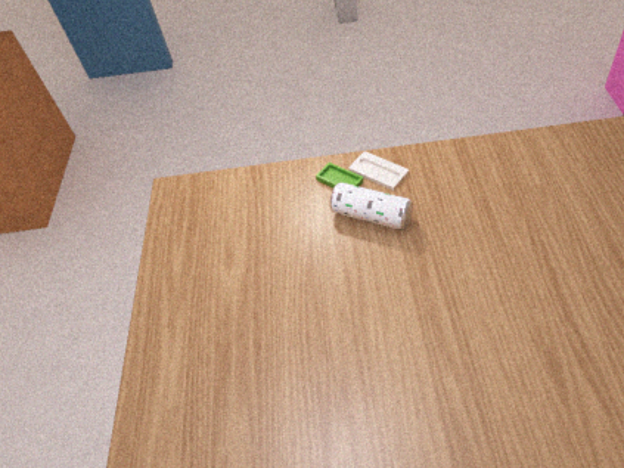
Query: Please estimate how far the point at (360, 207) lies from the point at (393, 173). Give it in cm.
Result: Around 13.9 centimetres
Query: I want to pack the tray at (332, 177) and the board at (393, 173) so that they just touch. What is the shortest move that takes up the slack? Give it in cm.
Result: Around 1.0 centimetres
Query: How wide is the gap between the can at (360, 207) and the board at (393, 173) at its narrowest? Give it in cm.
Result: Around 4.7 centimetres
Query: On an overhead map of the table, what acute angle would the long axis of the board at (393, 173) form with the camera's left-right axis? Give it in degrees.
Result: Around 38 degrees
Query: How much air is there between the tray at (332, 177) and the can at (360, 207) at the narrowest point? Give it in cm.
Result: Around 0.9 centimetres
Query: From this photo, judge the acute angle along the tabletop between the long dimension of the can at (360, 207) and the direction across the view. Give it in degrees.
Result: Around 25 degrees
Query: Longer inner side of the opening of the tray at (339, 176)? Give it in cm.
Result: Around 7.0 centimetres
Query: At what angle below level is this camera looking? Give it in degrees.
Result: Around 49 degrees
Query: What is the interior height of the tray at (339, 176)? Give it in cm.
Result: Around 0.8 centimetres
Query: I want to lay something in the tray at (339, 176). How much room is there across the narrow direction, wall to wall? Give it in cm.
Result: Around 3.4 centimetres
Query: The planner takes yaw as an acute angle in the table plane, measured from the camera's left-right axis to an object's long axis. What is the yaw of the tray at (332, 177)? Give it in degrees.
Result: Around 38 degrees
